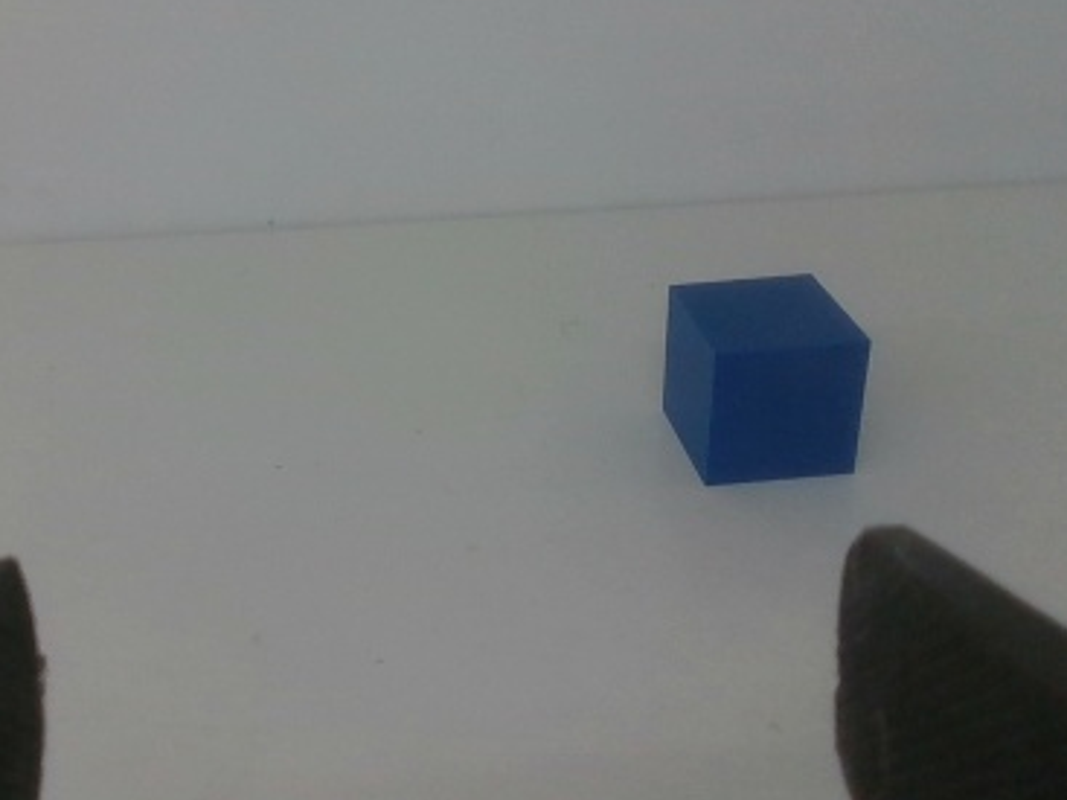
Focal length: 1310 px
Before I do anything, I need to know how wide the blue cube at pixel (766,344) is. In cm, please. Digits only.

6.7

